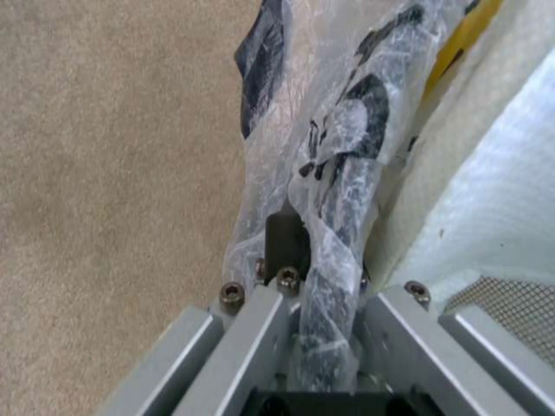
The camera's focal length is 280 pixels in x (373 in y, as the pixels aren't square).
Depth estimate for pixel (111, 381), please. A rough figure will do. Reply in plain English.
The camera is 34 centimetres from pixel (111, 381).
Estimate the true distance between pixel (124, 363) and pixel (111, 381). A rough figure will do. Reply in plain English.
Close to 2 centimetres.
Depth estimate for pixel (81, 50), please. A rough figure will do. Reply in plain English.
37 centimetres, roughly.
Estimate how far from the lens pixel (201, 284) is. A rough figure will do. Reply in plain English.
That's 38 centimetres.
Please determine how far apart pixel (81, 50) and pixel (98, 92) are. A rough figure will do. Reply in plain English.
Just about 5 centimetres.
